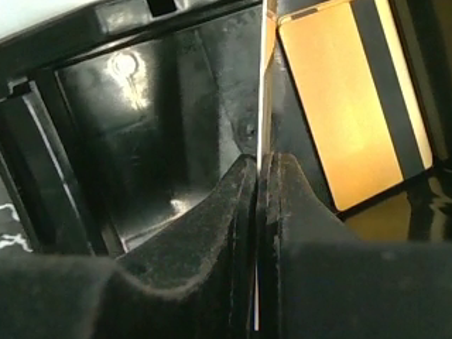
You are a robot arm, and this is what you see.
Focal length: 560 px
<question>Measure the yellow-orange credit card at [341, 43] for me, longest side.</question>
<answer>8.6 cm or so.</answer>
